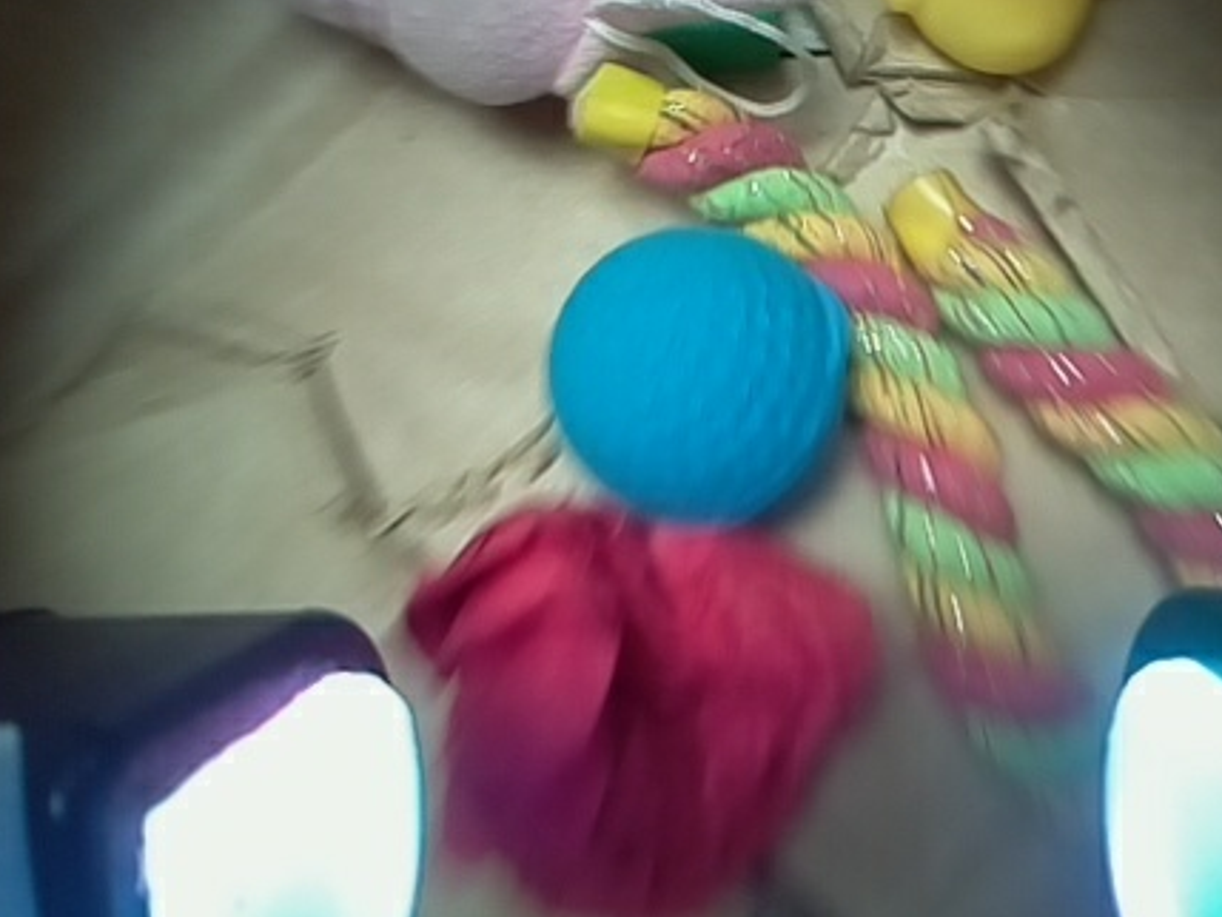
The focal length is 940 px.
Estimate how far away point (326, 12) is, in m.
0.136
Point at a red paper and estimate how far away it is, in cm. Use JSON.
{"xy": [645, 701], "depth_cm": 10.9}
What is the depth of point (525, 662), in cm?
9.7
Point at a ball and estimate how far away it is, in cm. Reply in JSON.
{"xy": [702, 374], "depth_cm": 12.0}
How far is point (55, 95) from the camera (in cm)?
15.2
